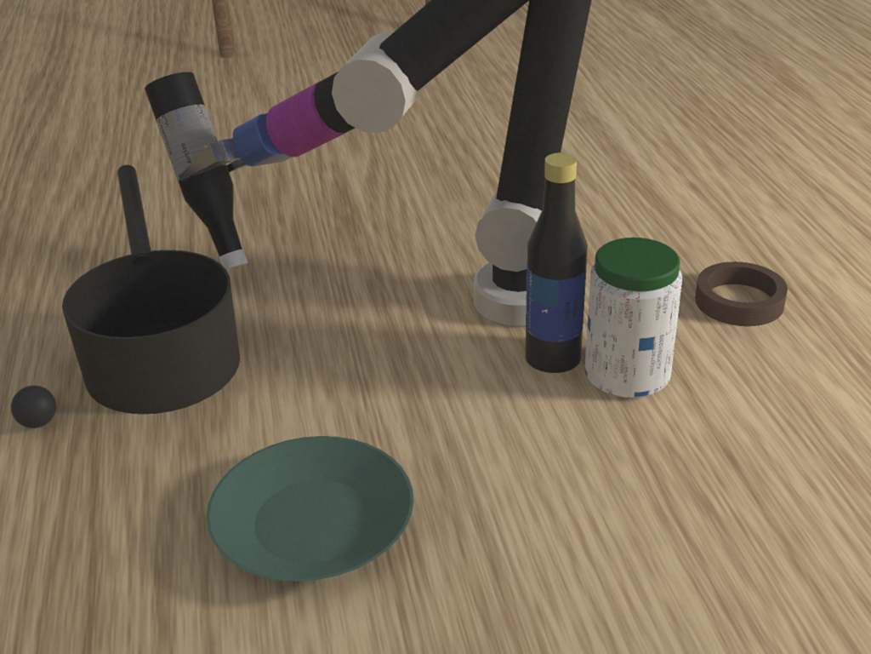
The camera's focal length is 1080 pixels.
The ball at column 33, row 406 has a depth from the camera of 106cm.
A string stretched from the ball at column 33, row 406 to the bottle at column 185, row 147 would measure 36cm.
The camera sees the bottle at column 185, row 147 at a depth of 125cm.
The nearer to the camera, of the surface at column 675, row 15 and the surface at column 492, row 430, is the surface at column 492, row 430.
